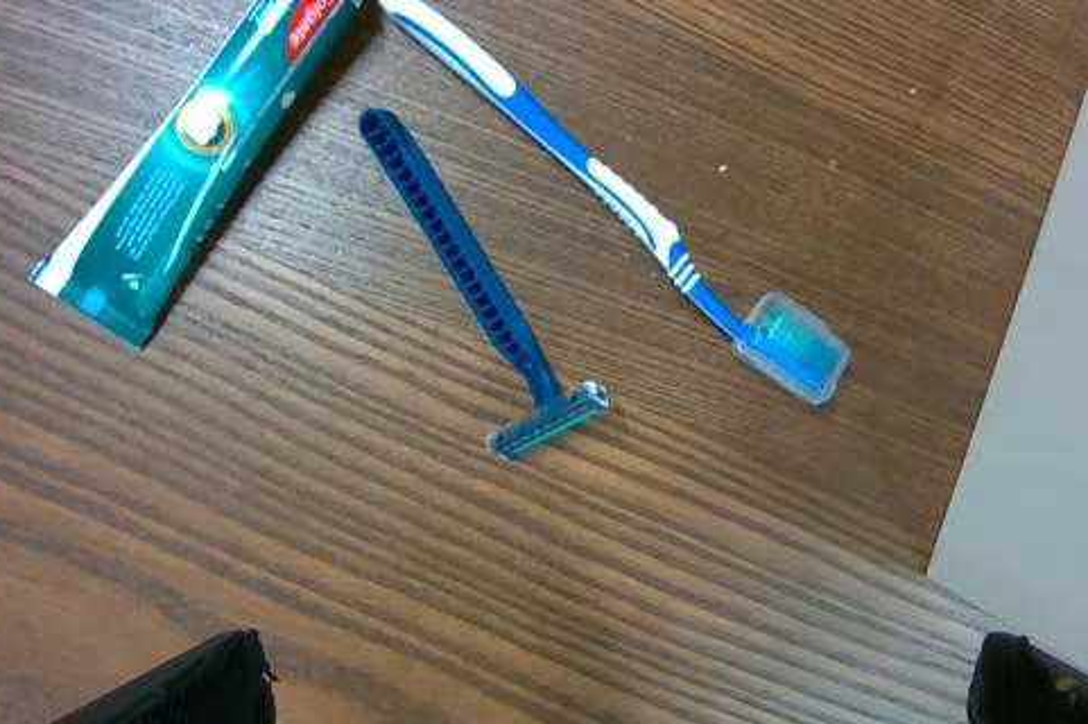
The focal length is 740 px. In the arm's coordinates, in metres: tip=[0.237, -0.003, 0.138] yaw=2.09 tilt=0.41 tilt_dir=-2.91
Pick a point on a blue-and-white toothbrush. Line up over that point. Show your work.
Blue-and-white toothbrush: pixel (786, 340)
Going straight down, the gripper lands at: (566, 480)
Error right in the picture ≈ 0.070 m
Error up in the picture ≈ 0.048 m
Picture right, in the arm's axes = (cos(yaw), sin(yaw)) = (cos(2.09), sin(2.09)) = (-0.496, 0.868)
Picture up, in the arm's axes = (-sin(yaw), cos(yaw)) = (-0.868, -0.496)
Move = error right × picture right + error up × picture up = 0.070 × (-0.496, 0.868) + 0.048 × (-0.868, -0.496) = (-0.076, 0.037) m
Target = tip + move = (0.237, -0.003) + (-0.076, 0.037) = (0.161, 0.034) m
Length of the move = √((-0.076)² + 0.037²) = 0.085 m
Lined up to begin with (within 0.02 m)? 0.085 ≥ 0.02, so no
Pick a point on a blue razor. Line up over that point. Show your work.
Blue razor: pixel (564, 408)
Going straight down, the gripper lands at: (566, 480)
Error right in the picture ≈ -0.001 m
Error up in the picture ≈ 0.026 m
Picture right, in the arm's axes = (cos(yaw), sin(yaw)) = (cos(2.09), sin(2.09)) = (-0.496, 0.868)
Picture up, in the arm's axes = (-sin(yaw), cos(yaw)) = (-0.868, -0.496)
Move = error right × picture right + error up × picture up = -0.001 × (-0.496, 0.868) + 0.026 × (-0.868, -0.496) = (-0.022, -0.014) m
Target = tip + move = (0.237, -0.003) + (-0.022, -0.014) = (0.215, -0.017) m
Length of the move = √((-0.022)² + (-0.014)²) = 0.026 m
Lined up to begin with (within 0.02 m)? 0.026 ≥ 0.02, so no
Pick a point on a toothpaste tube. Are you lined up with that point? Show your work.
Toothpaste tube: pixel (116, 263)
Going straight down, the gripper lands at: (566, 480)
Error right in the picture ≈ -0.133 m
Error up in the picture ≈ 0.067 m
Picture right, in the arm's axes = (cos(yaw), sin(yaw)) = (cos(2.09), sin(2.09)) = (-0.496, 0.868)
Picture up, in the arm's axes = (-sin(yaw), cos(yaw)) = (-0.868, -0.496)
Move = error right × picture right + error up × picture up = -0.133 × (-0.496, 0.868) + 0.067 × (-0.868, -0.496) = (0.008, -0.149) m
Target = tip + move = (0.237, -0.003) + (0.008, -0.149) = (0.245, -0.152) m
Length of the move = √(0.008² + (-0.149)²) = 0.149 m
Lined up (within 0.02 m)? 0.149 ≥ 0.02, so no
